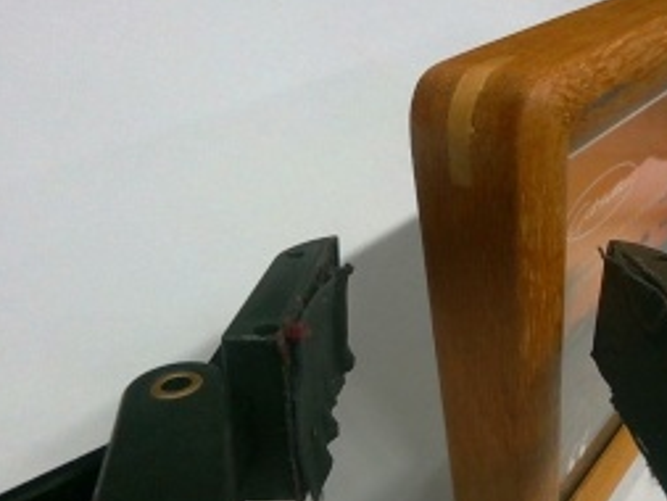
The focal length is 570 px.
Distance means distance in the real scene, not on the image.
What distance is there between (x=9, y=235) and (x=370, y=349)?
0.120 metres

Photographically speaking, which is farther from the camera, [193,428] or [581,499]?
[581,499]

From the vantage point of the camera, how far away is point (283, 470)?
0.075 metres

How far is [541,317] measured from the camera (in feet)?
0.284

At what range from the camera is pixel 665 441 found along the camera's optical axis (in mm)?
68

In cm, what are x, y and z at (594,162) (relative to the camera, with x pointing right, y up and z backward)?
(4.0, 1.4, -8.3)

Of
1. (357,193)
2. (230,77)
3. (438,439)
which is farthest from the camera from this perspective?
(230,77)

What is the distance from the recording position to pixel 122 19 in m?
0.296

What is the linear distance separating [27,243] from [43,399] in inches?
2.27

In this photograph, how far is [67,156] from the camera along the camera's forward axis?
0.740ft

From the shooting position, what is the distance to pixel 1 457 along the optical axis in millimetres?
150

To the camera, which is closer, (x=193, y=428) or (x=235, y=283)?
(x=193, y=428)

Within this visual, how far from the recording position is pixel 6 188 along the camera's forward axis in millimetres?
212

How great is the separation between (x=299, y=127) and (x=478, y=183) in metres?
0.181

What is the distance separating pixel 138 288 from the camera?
0.617 ft

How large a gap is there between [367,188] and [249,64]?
9.7 cm

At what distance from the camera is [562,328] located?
3.23 inches

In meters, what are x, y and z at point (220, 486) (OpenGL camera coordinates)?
(-0.011, -0.022, -0.056)

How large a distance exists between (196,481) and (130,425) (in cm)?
1.3

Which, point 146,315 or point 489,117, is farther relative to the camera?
point 146,315

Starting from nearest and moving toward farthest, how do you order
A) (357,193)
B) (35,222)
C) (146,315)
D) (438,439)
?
(438,439), (146,315), (35,222), (357,193)

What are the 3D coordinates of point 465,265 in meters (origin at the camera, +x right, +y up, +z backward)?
(0.021, -0.002, -0.090)

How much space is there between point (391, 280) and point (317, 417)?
0.121 meters
